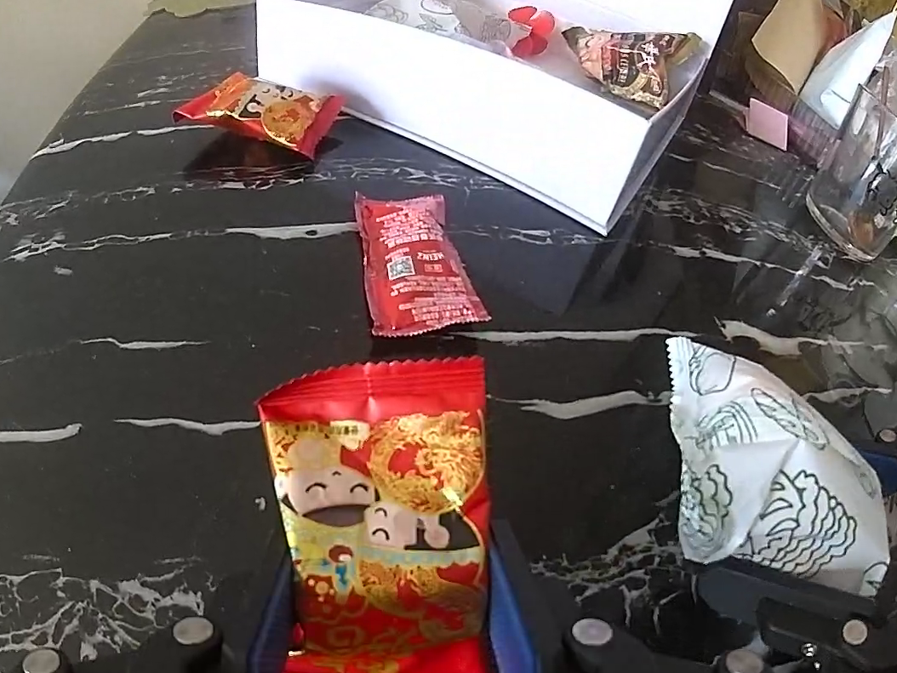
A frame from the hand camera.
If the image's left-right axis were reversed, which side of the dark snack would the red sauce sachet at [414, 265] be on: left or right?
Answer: right
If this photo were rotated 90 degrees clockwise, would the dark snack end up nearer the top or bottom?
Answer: bottom
